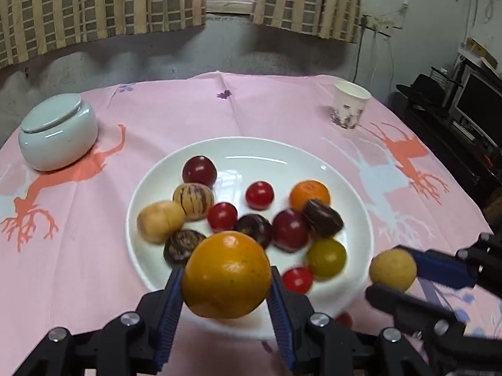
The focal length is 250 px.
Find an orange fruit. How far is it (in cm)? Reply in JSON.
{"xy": [227, 277], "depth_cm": 9.2}
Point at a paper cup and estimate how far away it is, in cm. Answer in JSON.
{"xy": [351, 98], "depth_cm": 36.0}
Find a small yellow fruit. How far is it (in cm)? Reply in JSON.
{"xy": [391, 268], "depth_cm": 10.4}
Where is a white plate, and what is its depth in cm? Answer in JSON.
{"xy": [243, 162], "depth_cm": 32.2}
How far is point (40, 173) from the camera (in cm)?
31.6
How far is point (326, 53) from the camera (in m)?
0.904
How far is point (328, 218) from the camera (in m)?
0.206
